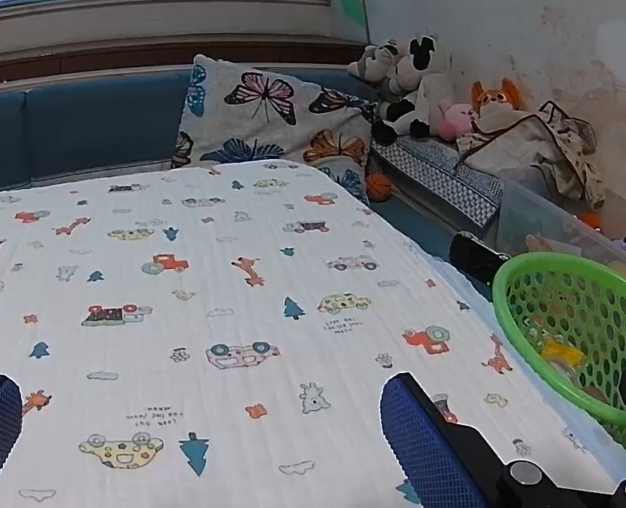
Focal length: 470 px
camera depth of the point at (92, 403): 0.273 metres
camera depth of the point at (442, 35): 1.429 metres
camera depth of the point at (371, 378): 0.333 metres
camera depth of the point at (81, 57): 1.360 metres
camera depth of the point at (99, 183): 0.597 metres
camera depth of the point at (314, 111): 1.352 metres
